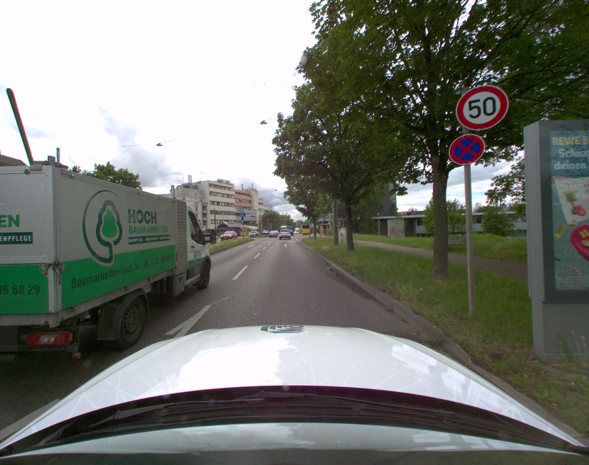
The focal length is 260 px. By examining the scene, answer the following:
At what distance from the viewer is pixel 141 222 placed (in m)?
3.39

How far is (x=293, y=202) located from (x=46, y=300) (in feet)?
91.6

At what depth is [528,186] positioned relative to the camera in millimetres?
3140

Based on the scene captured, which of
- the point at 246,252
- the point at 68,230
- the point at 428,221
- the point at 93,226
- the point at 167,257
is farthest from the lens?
the point at 428,221

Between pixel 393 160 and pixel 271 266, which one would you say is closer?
pixel 393 160

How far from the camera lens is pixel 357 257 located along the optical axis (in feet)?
36.6

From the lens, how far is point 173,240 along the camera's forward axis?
4700mm

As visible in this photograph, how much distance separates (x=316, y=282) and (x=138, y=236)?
5130 millimetres

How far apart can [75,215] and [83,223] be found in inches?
5.5

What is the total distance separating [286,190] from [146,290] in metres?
27.8

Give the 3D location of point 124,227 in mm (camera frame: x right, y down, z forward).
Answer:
(-2073, -67, 3083)

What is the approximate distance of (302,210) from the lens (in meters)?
30.2

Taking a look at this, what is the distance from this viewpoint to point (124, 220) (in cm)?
308

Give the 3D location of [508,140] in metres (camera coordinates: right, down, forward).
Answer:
(4.52, -1.93, 5.83)

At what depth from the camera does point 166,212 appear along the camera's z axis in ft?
14.7

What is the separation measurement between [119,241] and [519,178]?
479cm

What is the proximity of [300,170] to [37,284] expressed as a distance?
10.9m

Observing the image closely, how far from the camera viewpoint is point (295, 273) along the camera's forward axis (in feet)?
29.0

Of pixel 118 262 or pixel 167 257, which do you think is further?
pixel 167 257

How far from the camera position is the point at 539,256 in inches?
122

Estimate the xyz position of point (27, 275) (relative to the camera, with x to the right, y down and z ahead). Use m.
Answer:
(-1.97, 0.32, 1.83)

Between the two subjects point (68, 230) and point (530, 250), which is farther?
point (530, 250)

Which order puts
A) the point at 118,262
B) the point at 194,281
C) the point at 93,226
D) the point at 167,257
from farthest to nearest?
the point at 194,281, the point at 167,257, the point at 118,262, the point at 93,226
